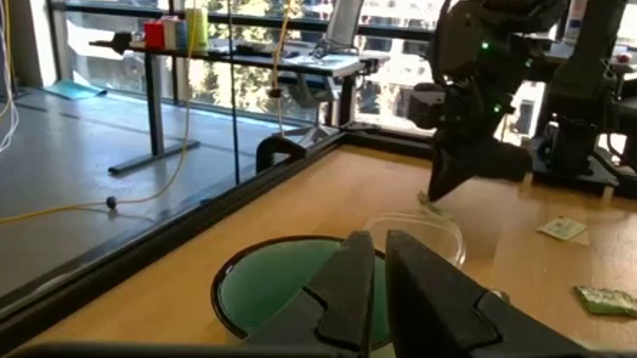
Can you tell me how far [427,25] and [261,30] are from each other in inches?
44.21

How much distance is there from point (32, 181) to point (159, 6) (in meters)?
1.729

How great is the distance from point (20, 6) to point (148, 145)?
5.733 ft

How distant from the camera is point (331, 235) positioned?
49.7 centimetres

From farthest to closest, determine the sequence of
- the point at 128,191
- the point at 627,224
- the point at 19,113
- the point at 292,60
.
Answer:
the point at 19,113 → the point at 128,191 → the point at 292,60 → the point at 627,224

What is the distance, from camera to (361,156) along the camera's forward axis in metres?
0.729

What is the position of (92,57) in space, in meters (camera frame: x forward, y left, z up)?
(3.754, 1.850, 0.989)

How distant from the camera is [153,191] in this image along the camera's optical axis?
7.612ft

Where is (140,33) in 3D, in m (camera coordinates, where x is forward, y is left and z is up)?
(2.271, 0.879, 0.719)

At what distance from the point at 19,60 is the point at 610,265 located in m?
4.310

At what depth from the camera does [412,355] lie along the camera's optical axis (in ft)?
0.254

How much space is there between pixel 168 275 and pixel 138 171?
7.505ft

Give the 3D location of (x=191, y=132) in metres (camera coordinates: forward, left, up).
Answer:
(3.144, 0.866, 0.317)

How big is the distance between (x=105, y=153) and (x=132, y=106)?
100.2cm

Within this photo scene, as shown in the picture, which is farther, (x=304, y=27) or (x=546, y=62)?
(x=304, y=27)

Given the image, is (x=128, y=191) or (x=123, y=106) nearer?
(x=128, y=191)

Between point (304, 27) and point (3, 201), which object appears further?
point (304, 27)

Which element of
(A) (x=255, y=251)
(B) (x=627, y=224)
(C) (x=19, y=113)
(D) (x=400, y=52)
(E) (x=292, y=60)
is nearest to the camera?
(A) (x=255, y=251)

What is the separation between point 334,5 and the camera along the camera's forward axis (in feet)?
8.689

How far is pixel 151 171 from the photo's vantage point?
2.540m

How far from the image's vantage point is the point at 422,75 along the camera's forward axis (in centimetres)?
270.9

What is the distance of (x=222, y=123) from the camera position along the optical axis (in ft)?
11.072

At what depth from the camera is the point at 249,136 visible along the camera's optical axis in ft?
10.077
